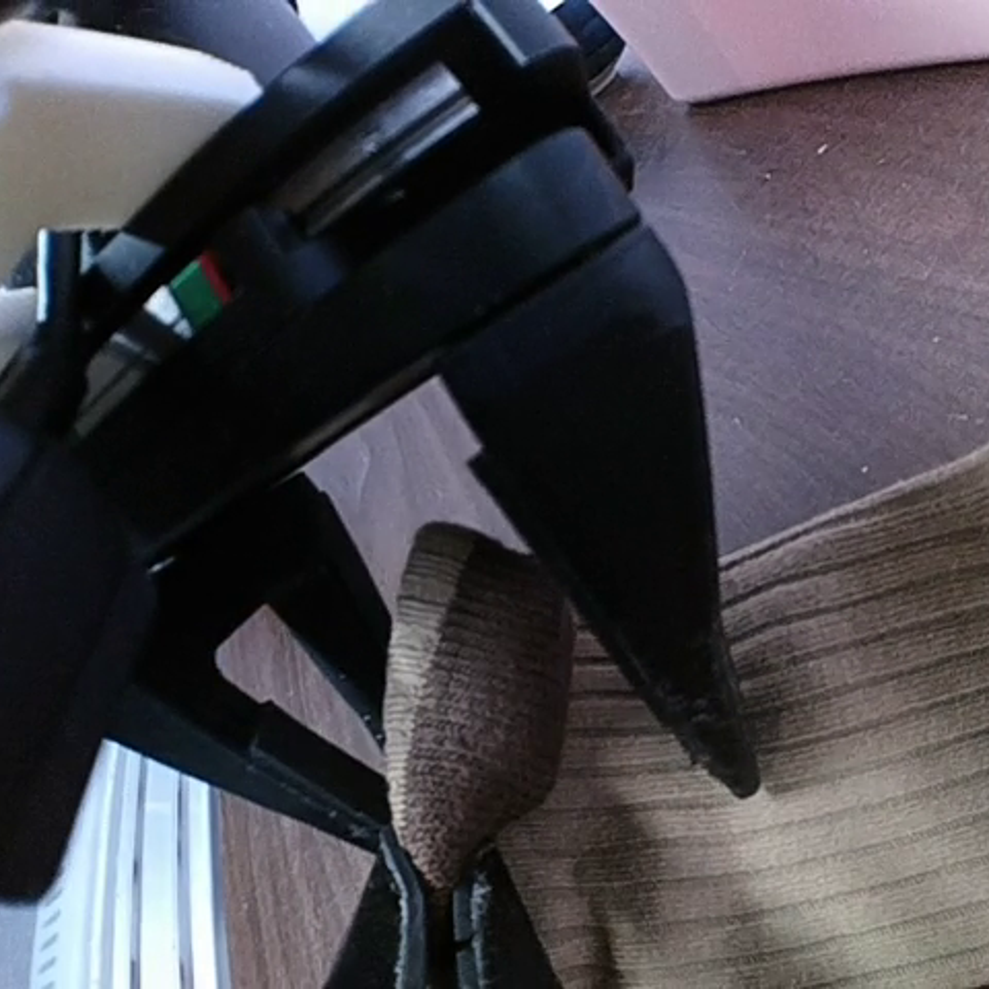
How far must the arm move sideways so the gripper is aligned with the fabric at <903, 629>?
A) left: 68 mm
B) right: 68 mm
=> B)
Along the approach axis only, how far from the fingertips to the fabric at <903, 629>, in mm?
=> 8 mm.
